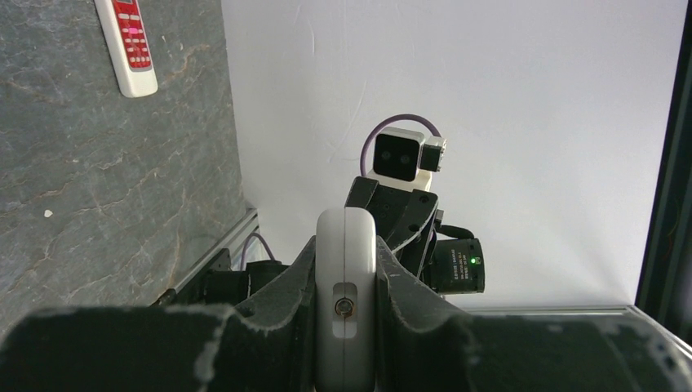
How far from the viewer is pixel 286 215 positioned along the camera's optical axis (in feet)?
2.769

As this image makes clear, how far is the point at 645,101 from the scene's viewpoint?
744 millimetres

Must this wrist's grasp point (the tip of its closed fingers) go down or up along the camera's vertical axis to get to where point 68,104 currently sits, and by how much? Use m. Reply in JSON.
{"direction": "up", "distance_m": 0.102}

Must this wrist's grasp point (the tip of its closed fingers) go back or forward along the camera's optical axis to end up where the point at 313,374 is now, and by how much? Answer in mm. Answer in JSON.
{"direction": "back", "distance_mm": 60}

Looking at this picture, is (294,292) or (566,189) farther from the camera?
(566,189)

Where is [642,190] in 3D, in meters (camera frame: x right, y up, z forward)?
(0.666, 0.013, 0.795)

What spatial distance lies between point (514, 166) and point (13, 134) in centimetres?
81.9

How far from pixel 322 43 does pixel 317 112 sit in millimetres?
142

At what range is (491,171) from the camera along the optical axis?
0.798 metres

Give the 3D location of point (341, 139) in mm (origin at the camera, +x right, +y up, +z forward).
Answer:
(-22, 128, 792)

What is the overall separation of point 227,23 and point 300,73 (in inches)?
6.78

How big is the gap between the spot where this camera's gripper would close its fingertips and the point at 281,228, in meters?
0.727

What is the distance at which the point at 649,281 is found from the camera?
2.104m

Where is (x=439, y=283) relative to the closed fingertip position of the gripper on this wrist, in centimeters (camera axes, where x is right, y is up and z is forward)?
(8.8, -6.6, 19.4)

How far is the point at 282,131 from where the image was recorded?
0.788 metres

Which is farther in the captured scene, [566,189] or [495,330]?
[566,189]

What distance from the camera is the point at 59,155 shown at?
1.001 ft

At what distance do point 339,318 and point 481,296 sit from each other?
0.893 metres

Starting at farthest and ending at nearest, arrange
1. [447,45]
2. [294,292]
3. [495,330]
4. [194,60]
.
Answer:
[447,45] > [194,60] > [294,292] > [495,330]

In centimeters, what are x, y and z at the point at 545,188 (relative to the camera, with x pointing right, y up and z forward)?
(44.6, 1.8, 80.2)

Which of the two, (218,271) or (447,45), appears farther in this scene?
(447,45)

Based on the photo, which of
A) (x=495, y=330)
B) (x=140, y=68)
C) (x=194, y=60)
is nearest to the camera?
(x=495, y=330)

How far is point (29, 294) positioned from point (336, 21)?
0.671 metres

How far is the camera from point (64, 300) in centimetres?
30.5

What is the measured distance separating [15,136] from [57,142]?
36mm

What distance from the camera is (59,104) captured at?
306 mm

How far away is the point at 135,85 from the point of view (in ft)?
1.267
